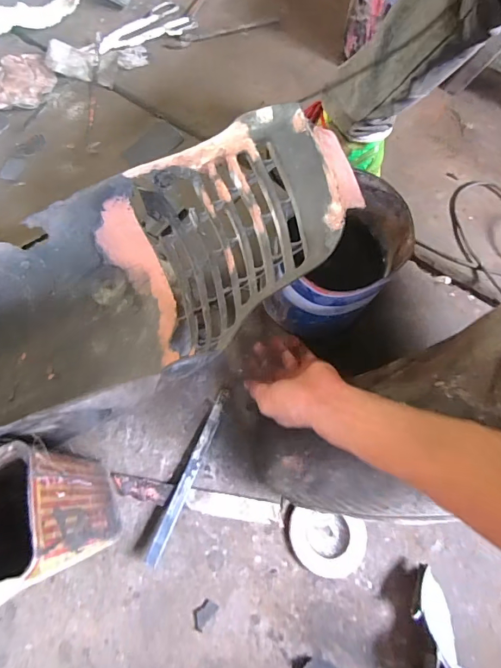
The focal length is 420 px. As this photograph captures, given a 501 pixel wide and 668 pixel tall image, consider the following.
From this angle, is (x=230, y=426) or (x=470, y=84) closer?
(x=230, y=426)

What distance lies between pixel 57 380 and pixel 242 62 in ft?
2.353

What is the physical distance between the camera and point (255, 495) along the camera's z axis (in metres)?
0.584

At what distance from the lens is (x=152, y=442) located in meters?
0.604

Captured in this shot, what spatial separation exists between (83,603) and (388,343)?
0.525 meters

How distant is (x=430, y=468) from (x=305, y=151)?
0.320 meters

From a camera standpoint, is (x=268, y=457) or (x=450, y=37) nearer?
(x=450, y=37)

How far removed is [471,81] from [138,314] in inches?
29.56

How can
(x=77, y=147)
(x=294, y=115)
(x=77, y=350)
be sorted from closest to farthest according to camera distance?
1. (x=294, y=115)
2. (x=77, y=350)
3. (x=77, y=147)

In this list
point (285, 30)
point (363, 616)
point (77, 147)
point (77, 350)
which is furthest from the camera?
point (285, 30)

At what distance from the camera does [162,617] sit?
540 mm

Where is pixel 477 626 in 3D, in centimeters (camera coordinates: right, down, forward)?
(26.3, 33.7, 56.2)

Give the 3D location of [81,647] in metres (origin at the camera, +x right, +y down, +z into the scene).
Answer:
(-0.203, 0.364, 0.528)

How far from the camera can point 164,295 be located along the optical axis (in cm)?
58.1

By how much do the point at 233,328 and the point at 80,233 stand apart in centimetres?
27.3

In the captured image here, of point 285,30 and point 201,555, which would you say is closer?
point 201,555

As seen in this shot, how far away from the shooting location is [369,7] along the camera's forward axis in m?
0.700

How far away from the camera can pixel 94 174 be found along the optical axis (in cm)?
73.2

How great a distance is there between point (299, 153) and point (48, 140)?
566mm

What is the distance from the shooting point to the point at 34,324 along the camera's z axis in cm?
61.9

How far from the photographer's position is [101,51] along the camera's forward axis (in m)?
0.796

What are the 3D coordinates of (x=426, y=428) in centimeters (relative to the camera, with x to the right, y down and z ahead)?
(14.4, 7.4, 37.4)

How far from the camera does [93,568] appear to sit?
0.560m
